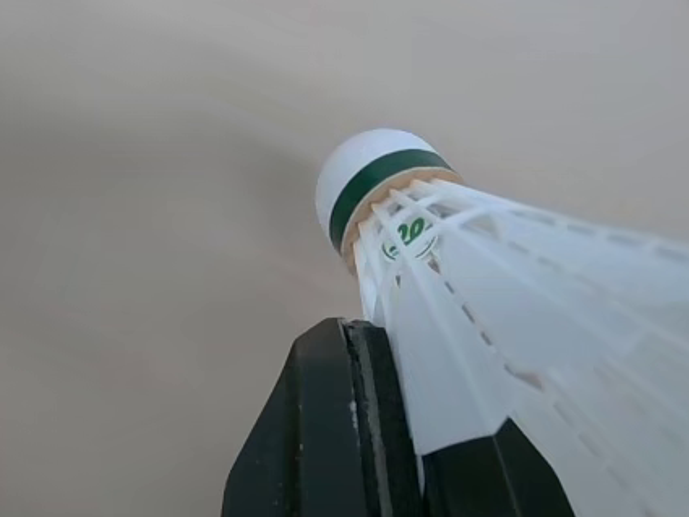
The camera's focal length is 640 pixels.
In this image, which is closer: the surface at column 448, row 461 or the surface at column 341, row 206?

surface at column 448, row 461

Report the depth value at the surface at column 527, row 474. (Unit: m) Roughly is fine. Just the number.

0.06

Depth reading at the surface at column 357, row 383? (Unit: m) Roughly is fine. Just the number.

0.07

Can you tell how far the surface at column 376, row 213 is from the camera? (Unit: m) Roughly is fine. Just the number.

0.11

